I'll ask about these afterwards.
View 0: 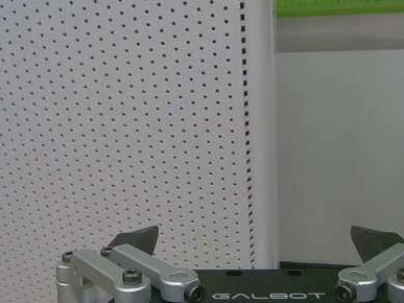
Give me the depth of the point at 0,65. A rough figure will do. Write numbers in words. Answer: sixty centimetres
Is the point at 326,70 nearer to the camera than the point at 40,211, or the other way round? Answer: the point at 40,211
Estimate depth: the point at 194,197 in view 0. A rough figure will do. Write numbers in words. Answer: sixty-one centimetres
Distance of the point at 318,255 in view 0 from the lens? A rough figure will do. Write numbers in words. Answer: one hundred twenty centimetres
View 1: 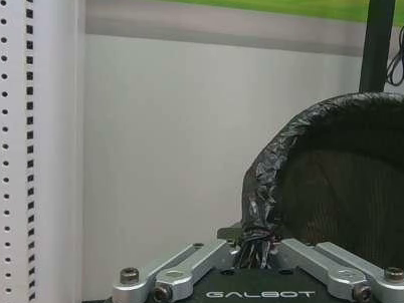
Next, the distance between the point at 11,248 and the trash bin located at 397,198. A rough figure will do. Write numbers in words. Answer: thirty-five centimetres
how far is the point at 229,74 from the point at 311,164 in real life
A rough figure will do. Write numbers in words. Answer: sixty-eight centimetres
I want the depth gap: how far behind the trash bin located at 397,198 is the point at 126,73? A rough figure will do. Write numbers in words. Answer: sixty centimetres
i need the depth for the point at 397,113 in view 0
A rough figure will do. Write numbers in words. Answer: ninety-nine centimetres
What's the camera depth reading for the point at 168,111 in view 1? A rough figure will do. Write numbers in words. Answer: ninety-two centimetres
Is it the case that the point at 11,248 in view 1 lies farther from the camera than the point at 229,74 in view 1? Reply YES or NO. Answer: NO
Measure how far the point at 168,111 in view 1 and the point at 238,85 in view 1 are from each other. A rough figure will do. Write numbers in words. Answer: eighteen centimetres
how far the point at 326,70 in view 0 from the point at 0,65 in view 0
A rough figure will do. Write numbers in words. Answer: seventy-two centimetres
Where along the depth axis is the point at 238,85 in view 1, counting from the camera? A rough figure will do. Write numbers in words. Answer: ninety-four centimetres
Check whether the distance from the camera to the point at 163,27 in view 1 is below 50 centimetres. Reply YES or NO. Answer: NO
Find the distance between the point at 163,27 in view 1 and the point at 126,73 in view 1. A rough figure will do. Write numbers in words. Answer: thirteen centimetres
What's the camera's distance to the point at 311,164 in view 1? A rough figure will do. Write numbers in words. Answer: twenty-seven centimetres
